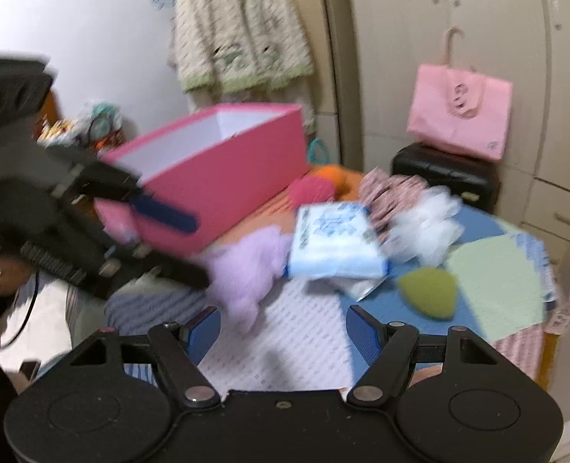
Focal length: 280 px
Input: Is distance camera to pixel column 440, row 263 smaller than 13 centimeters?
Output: No.
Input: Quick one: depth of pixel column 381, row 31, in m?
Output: Roughly 0.79 meters from the viewpoint.
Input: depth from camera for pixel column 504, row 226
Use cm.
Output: 30 centimeters from the camera.
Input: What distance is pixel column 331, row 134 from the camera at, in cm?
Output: 133 centimeters, roughly.
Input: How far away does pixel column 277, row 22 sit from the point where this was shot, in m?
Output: About 0.96 meters from the camera.
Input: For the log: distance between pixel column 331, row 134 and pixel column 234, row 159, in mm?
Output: It comes to 1117 millimeters.
